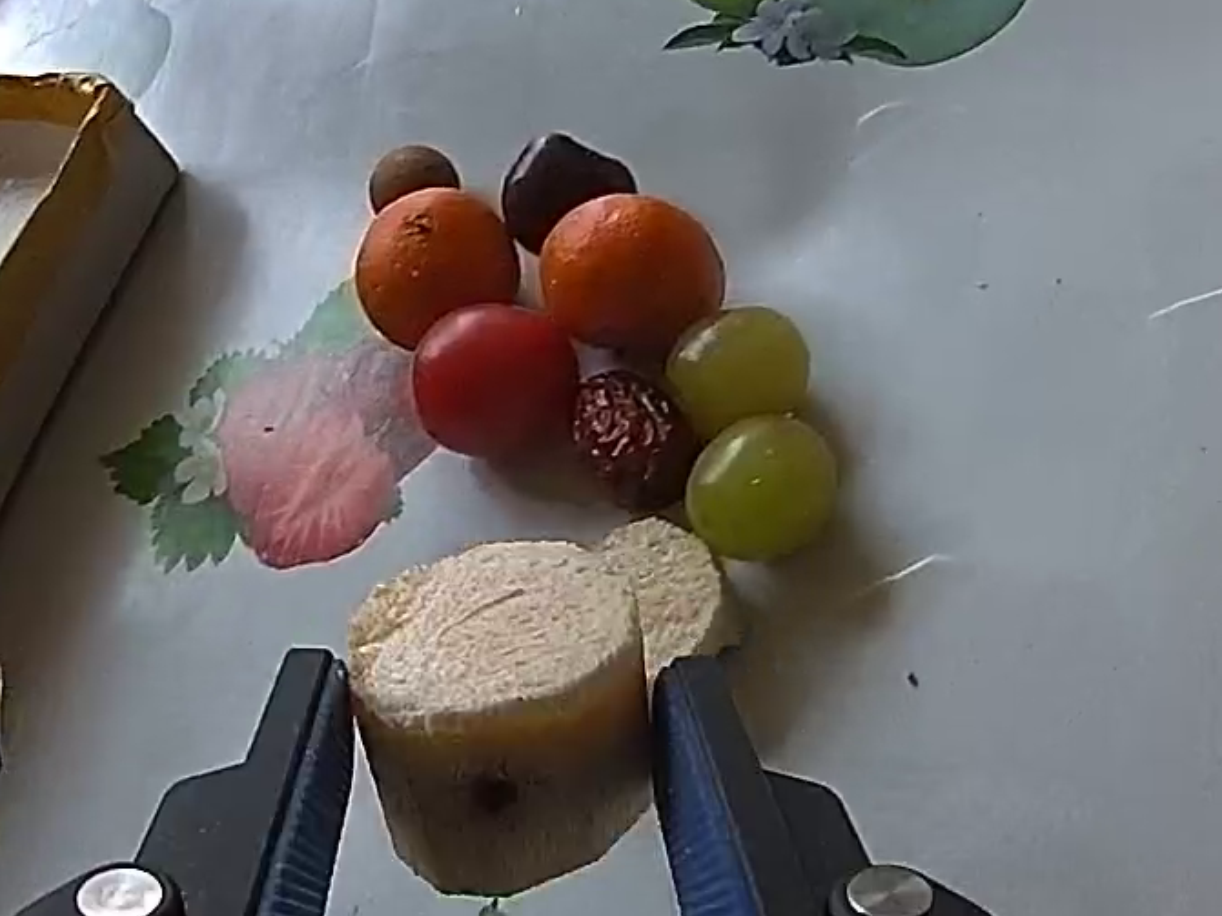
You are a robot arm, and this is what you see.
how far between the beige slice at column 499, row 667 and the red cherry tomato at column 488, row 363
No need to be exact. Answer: approximately 104 mm
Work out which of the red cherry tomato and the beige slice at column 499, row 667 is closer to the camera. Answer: the beige slice
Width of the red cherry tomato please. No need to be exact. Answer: approximately 32 mm
